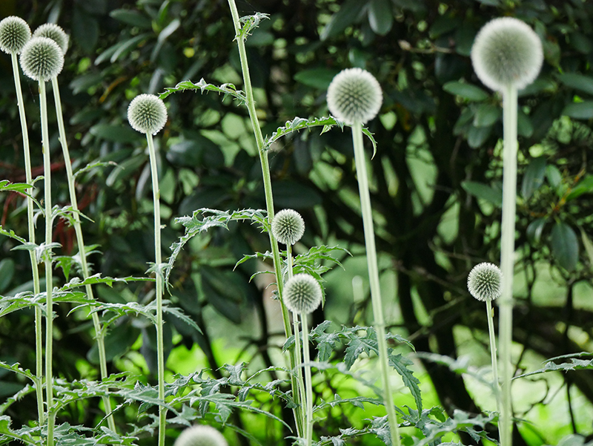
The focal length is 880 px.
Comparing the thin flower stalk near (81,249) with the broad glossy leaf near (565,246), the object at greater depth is the broad glossy leaf.
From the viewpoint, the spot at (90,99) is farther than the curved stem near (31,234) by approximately 66 centimeters.
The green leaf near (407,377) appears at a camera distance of 84 centimeters.
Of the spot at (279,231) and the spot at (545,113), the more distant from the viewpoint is the spot at (545,113).
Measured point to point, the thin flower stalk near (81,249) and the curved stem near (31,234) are 6 centimeters apart.
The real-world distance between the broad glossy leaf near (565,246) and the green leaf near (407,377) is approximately 57 centimeters.
